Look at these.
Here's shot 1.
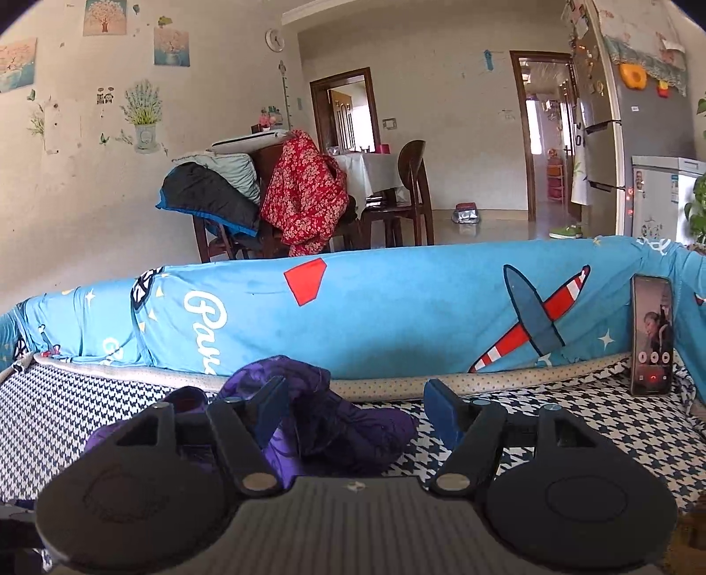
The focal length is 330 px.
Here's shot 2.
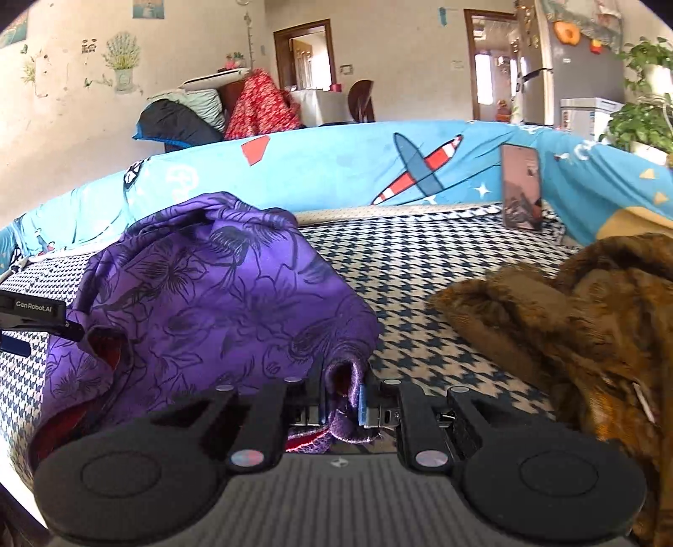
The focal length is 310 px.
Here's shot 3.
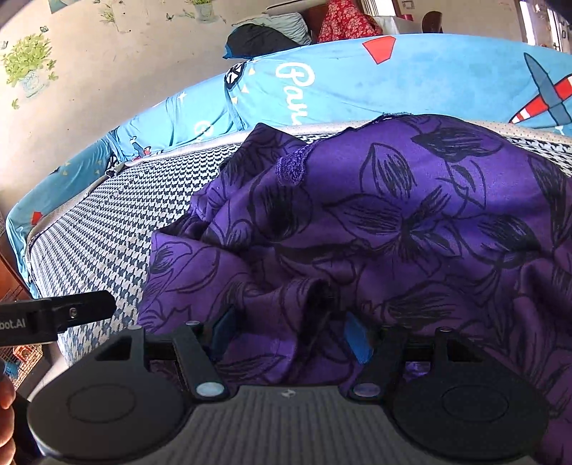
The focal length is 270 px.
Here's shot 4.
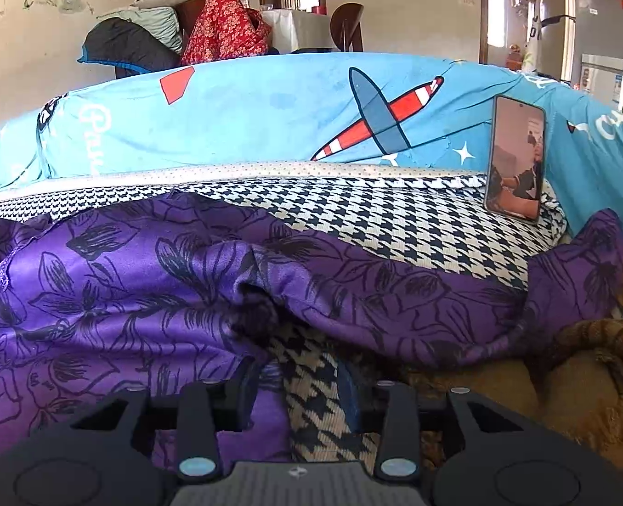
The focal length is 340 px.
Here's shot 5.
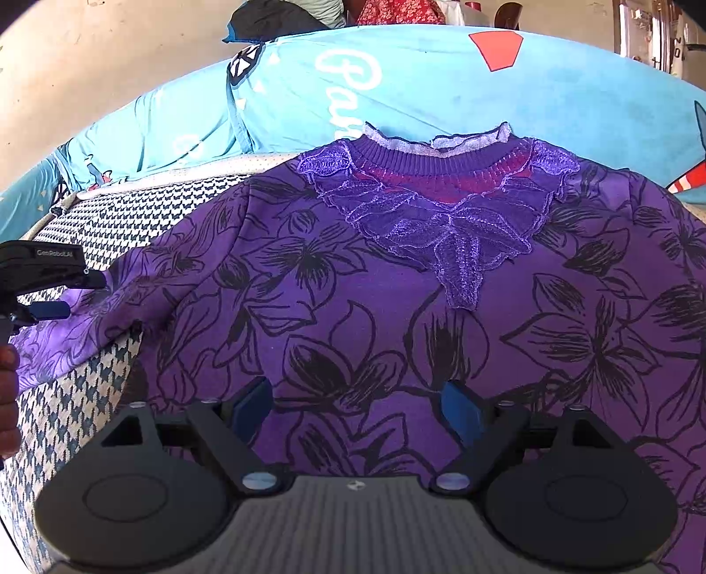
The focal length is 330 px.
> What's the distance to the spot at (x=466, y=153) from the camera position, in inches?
about 11.1 inches
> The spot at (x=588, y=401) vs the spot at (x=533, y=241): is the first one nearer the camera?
yep
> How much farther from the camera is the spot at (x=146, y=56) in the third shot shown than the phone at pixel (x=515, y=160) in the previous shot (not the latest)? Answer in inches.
29.8 inches
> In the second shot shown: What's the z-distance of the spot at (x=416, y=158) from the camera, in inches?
about 19.7 inches
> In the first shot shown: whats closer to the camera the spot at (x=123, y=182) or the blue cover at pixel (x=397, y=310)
the blue cover at pixel (x=397, y=310)
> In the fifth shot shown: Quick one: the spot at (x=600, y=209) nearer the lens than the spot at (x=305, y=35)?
yep
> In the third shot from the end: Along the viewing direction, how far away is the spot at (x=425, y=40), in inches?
about 11.5 inches
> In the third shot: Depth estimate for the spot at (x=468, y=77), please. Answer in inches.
about 11.1 inches
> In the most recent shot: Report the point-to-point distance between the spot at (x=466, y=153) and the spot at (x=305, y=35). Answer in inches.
about 11.1 inches
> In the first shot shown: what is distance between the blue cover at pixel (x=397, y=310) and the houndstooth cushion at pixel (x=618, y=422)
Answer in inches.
about 12.3 inches
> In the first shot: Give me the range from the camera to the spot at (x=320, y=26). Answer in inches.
about 115.0 inches
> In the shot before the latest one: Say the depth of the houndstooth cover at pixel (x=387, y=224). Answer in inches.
about 13.3 inches
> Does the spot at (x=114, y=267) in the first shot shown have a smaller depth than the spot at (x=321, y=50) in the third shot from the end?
nope
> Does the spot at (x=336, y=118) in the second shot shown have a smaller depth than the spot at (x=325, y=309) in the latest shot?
nope
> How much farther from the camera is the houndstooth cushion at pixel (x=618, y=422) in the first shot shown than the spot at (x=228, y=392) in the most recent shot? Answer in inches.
3.8 inches
